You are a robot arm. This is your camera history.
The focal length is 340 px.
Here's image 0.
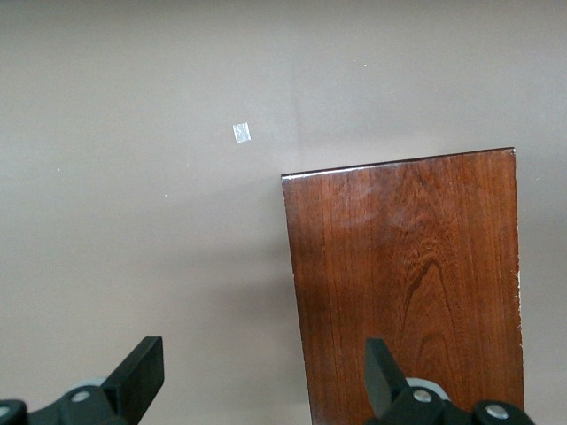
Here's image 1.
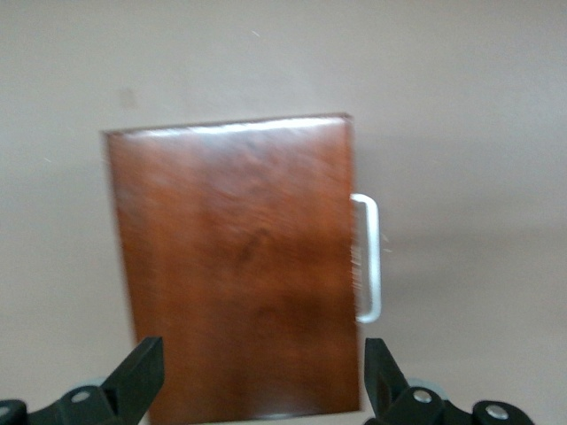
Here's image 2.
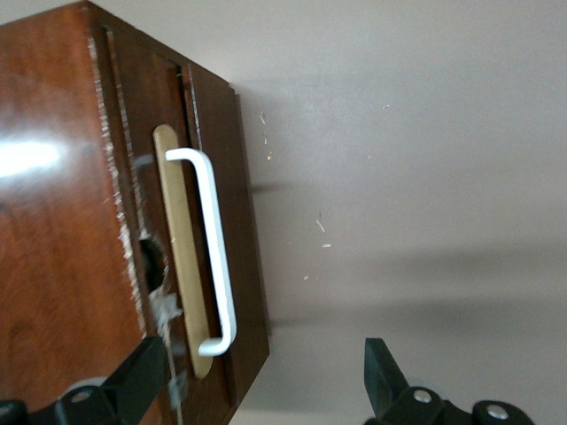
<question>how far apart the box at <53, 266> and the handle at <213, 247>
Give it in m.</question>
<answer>0.11</answer>
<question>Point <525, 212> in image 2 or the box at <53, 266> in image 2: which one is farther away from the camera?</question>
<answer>point <525, 212> in image 2</answer>
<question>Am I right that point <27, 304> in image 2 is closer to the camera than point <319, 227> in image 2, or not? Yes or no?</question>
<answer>Yes.</answer>
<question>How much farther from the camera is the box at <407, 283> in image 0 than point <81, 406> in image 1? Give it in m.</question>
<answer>0.28</answer>
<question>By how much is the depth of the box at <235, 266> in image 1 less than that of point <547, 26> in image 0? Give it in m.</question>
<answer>0.18</answer>
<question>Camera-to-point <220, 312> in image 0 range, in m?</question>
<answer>0.60</answer>
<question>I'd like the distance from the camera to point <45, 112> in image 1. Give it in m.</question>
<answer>0.54</answer>
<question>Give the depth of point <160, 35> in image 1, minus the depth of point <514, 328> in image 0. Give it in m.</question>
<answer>0.14</answer>
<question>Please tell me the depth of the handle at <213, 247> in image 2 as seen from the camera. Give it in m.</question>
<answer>0.26</answer>
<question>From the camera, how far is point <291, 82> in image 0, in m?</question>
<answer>0.55</answer>
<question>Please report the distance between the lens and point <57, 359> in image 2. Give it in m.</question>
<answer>0.25</answer>
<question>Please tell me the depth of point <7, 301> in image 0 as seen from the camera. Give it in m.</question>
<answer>0.60</answer>
